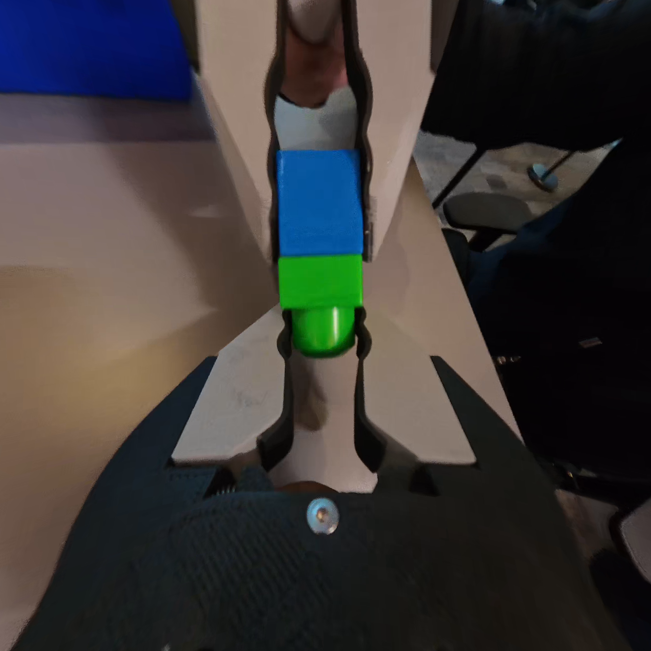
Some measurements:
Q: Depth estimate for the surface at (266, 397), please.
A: approximately 0.078 m
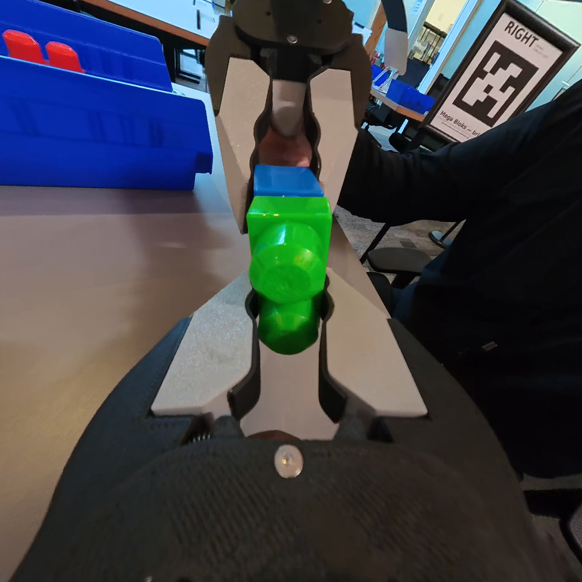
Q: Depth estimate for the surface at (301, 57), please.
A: approximately 0.147 m
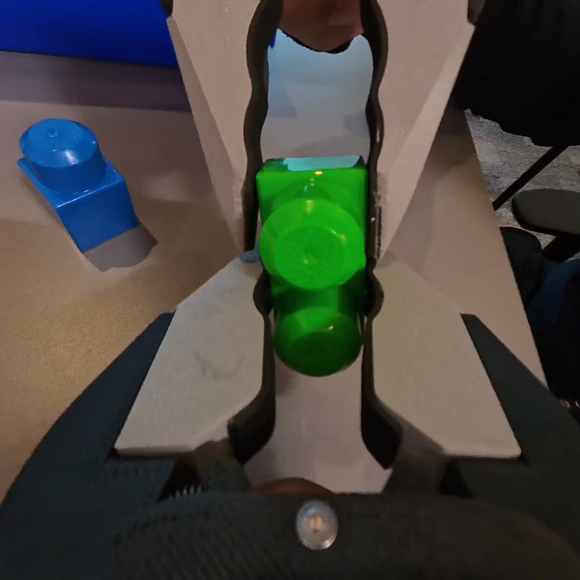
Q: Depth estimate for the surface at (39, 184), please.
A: approximately 0.163 m
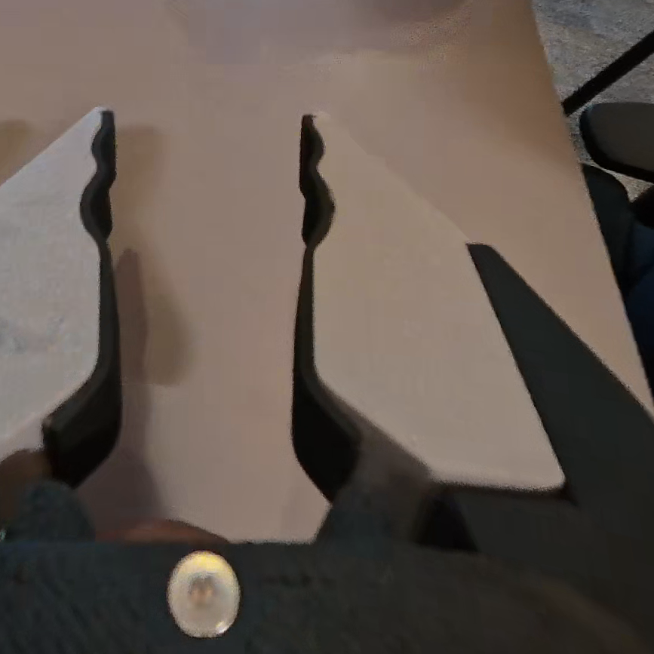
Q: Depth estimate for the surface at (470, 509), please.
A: approximately 0.070 m
